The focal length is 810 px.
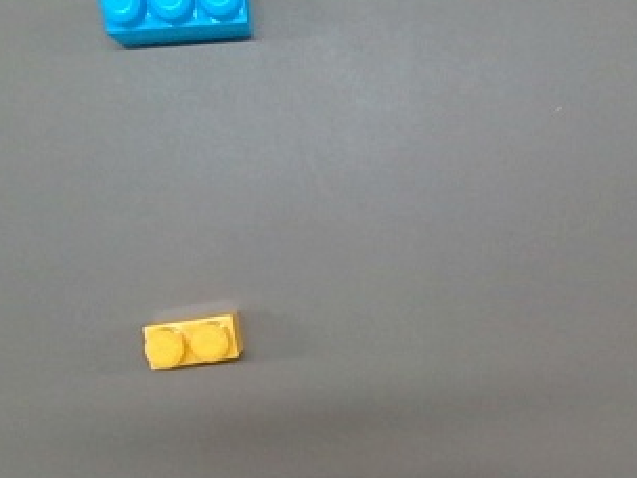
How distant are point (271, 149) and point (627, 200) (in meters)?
0.267

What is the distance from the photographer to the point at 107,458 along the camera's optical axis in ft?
2.006

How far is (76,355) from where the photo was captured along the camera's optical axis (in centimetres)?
61.0

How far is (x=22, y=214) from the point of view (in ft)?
1.995

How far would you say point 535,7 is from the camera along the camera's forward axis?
601 mm

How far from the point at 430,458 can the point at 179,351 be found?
0.209m

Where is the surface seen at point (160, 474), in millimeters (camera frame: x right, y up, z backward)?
(-121, -180, -611)

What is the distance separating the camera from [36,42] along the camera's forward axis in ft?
1.983

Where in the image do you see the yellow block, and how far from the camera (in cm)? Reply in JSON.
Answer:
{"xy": [193, 344], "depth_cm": 56.3}

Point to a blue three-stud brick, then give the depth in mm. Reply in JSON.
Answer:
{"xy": [179, 7], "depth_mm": 553}

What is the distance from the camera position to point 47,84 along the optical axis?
23.83 inches

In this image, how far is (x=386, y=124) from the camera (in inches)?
23.80

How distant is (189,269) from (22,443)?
18.4 cm

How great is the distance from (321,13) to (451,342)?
0.256 m

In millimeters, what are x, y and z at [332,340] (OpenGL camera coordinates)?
(11, -77, -608)

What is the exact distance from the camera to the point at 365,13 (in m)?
0.602
